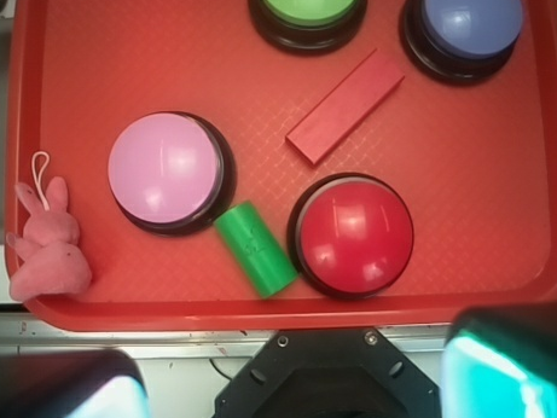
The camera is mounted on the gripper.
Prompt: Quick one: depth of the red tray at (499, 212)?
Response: 282 millimetres

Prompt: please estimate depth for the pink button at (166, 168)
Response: 256 millimetres

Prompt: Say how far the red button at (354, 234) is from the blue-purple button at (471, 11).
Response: 170 millimetres

